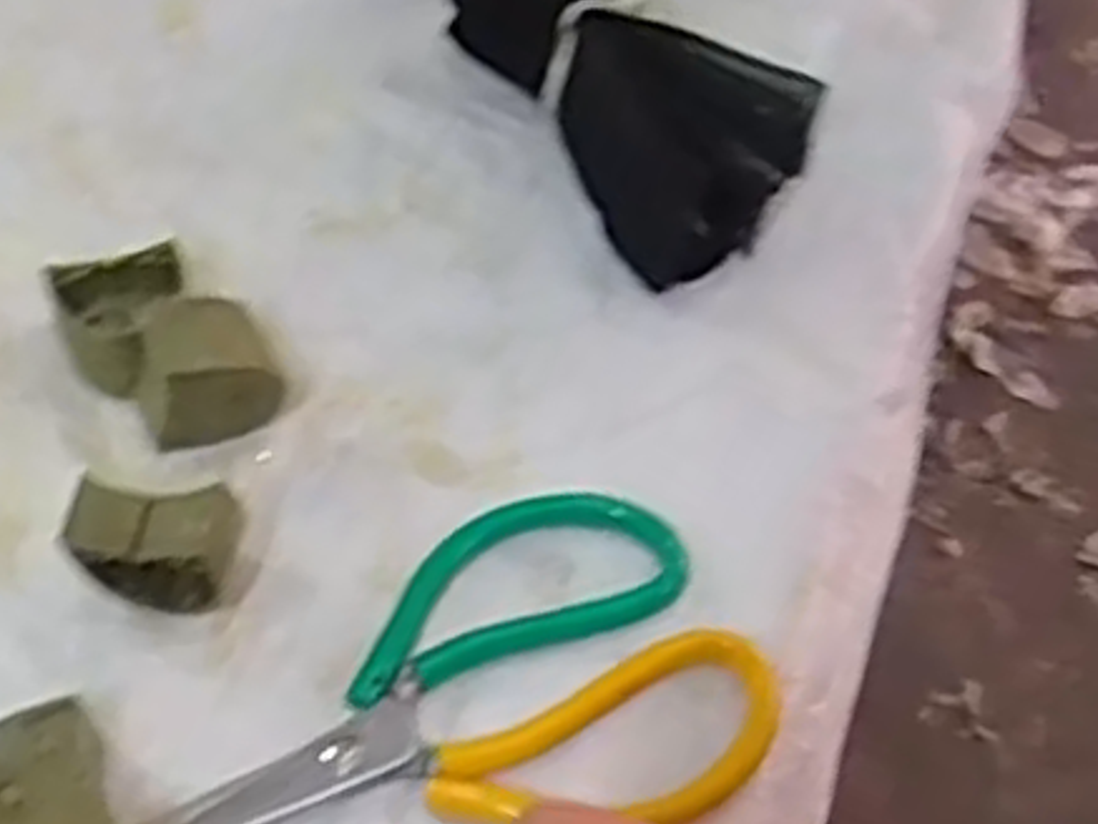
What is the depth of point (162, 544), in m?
0.419
